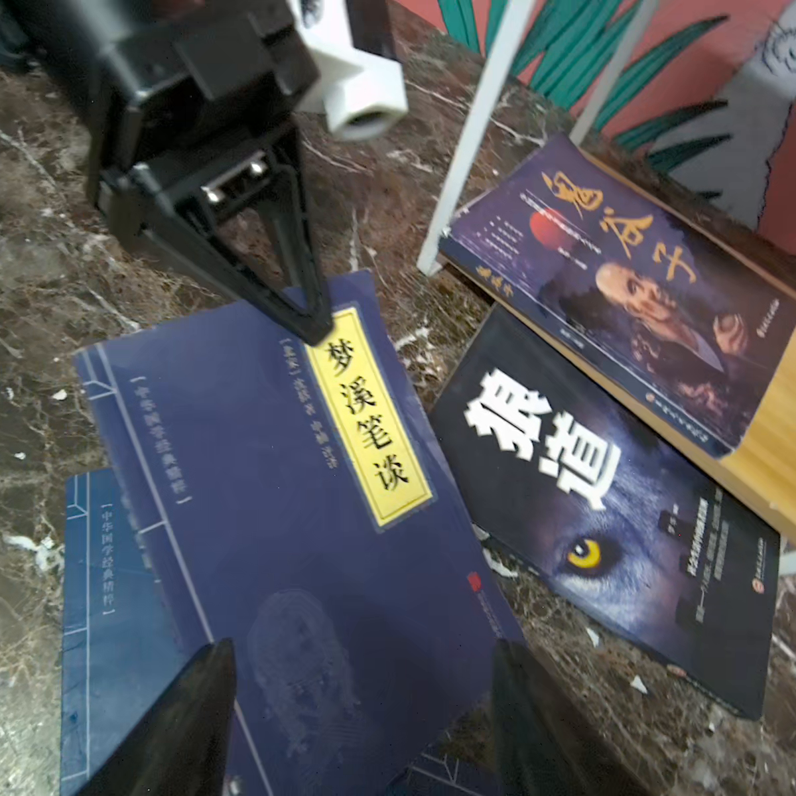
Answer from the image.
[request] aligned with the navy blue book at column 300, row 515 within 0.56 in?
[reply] no
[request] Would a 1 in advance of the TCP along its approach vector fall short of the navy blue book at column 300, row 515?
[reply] yes
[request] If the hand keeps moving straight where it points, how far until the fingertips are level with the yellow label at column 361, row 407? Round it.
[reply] 5 in
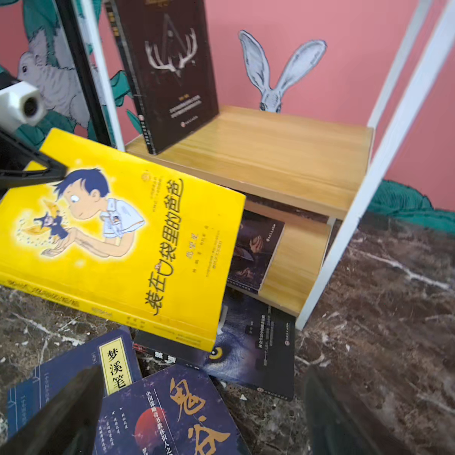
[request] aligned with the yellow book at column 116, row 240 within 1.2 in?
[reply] no
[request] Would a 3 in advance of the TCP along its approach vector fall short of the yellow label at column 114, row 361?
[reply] yes
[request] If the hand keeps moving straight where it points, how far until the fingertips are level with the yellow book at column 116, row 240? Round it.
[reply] 6 in
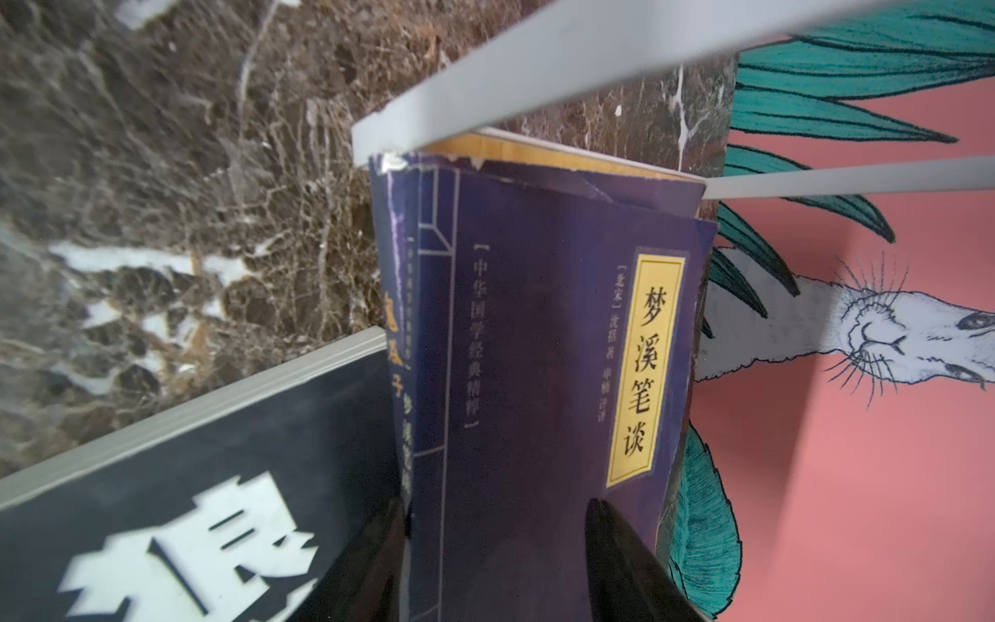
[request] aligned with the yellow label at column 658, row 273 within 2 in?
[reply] no
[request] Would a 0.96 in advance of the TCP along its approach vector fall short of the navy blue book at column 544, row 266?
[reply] yes
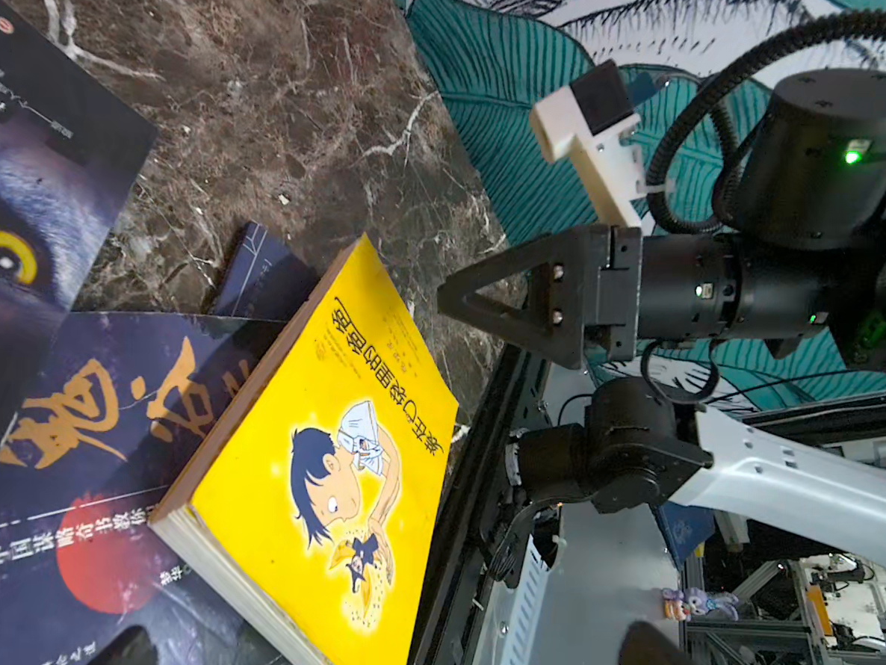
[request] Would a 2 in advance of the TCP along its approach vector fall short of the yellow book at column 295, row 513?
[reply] yes
